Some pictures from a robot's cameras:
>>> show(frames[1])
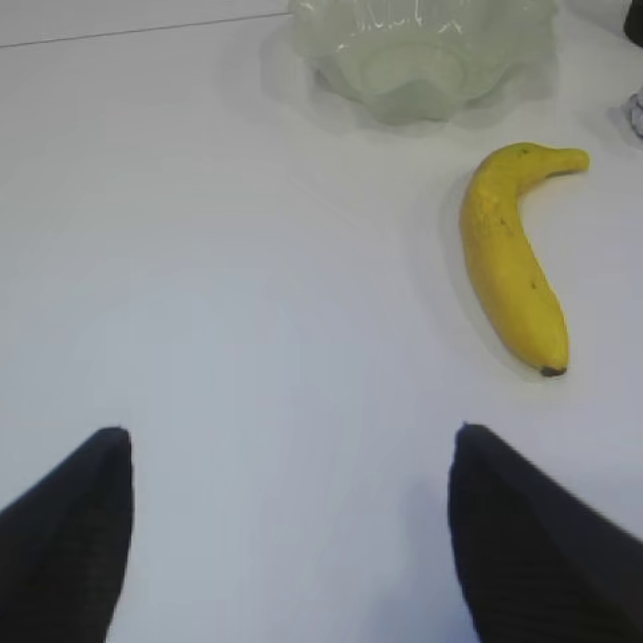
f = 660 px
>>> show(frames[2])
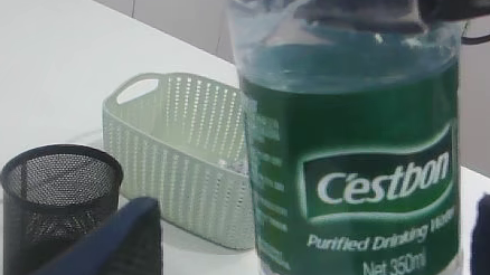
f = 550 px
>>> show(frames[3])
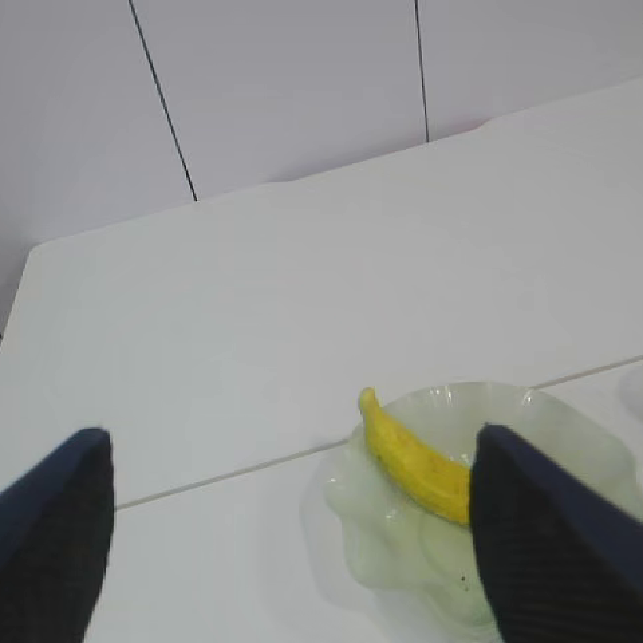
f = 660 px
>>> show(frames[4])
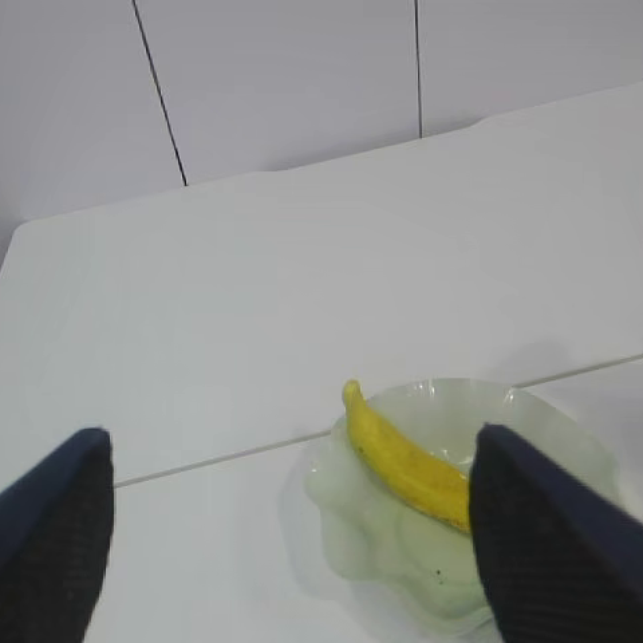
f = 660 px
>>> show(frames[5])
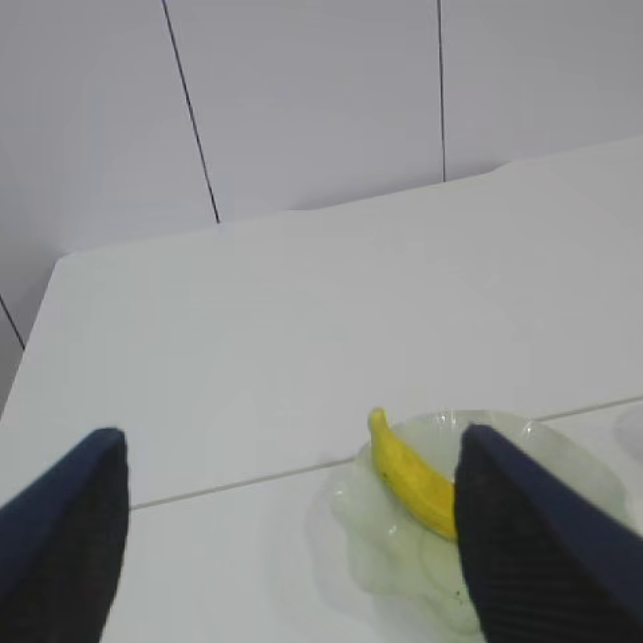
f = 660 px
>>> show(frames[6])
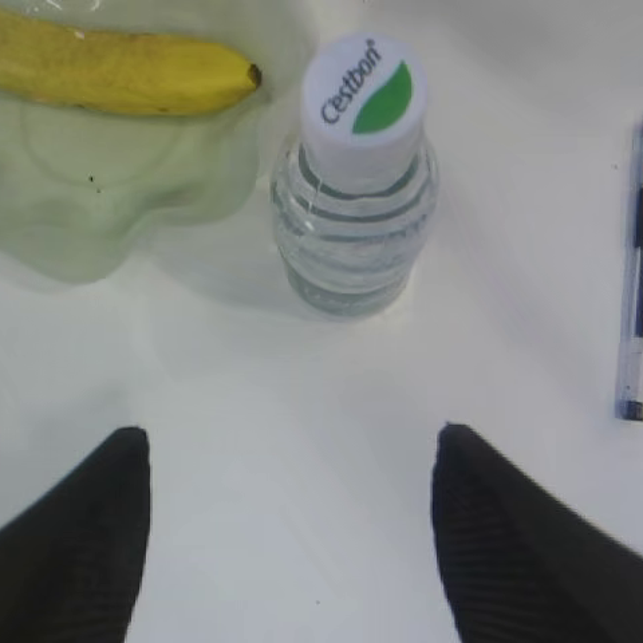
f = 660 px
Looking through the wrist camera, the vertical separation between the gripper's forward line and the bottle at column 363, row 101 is 6.0cm up.
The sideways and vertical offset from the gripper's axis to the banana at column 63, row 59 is 11.2cm to the left and 6.6cm up.
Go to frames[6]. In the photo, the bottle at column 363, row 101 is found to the right of the gripper.
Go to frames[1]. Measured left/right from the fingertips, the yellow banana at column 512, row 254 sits 13.6cm to the right.
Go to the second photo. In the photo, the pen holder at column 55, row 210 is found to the left of the gripper.
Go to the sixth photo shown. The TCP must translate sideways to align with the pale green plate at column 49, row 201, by 12.4cm to the left.
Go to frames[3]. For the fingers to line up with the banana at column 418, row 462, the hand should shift 10.5cm to the right.
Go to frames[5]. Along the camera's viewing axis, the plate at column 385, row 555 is 52.5cm out.
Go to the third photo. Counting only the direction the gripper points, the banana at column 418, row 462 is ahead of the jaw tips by 33.7cm.
